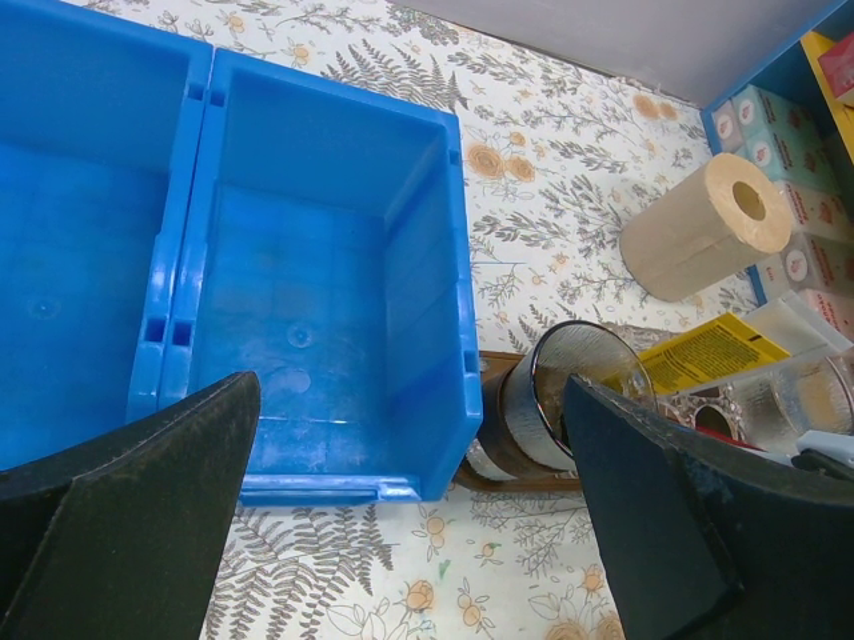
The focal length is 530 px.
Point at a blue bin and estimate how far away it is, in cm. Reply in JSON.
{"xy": [324, 280], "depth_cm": 38.4}
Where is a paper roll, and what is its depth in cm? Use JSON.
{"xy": [725, 219], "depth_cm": 43.5}
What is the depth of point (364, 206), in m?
0.405
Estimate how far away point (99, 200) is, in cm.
33.9
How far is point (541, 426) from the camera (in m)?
0.254
